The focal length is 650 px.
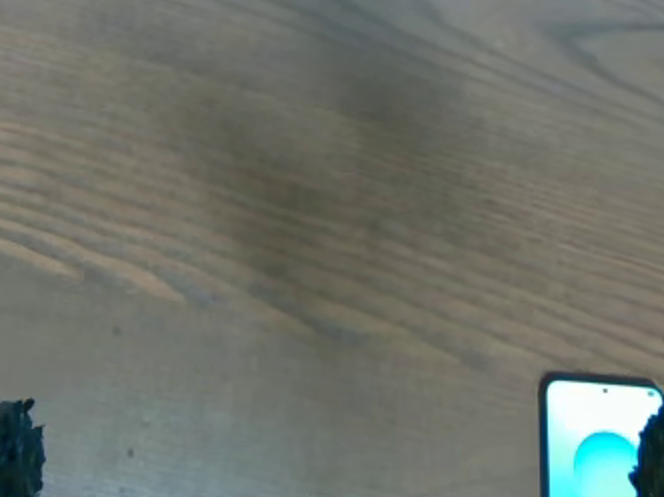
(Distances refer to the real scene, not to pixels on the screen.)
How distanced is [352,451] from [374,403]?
0.028 meters

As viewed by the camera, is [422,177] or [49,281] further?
[422,177]

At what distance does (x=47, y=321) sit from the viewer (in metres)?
0.358

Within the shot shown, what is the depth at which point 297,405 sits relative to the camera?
363 mm

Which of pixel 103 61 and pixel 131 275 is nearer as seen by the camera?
pixel 131 275

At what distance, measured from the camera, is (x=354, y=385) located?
370 mm

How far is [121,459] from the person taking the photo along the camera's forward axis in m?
0.344

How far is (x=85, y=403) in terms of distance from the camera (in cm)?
34.9

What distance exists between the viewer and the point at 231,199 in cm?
39.1

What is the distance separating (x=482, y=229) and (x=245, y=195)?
14.8 centimetres

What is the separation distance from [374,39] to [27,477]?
387 millimetres

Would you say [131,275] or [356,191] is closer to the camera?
[131,275]

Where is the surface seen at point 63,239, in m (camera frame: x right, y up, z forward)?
(-0.152, 0.005, 0.371)

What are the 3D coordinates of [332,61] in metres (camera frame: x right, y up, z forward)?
(0.000, 0.125, 0.428)

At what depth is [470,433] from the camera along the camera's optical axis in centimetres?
37.1

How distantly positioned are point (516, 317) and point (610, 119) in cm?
16.3

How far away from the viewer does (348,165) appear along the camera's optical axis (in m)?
0.408

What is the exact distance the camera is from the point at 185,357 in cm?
36.2

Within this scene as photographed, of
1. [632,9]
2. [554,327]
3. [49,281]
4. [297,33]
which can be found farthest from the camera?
[632,9]

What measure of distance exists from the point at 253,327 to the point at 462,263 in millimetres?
132

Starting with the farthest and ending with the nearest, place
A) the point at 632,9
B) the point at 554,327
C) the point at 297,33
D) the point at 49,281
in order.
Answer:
the point at 632,9
the point at 297,33
the point at 554,327
the point at 49,281

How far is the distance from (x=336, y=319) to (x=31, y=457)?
0.280m

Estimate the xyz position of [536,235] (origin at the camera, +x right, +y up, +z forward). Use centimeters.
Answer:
(13.0, 0.9, 41.2)
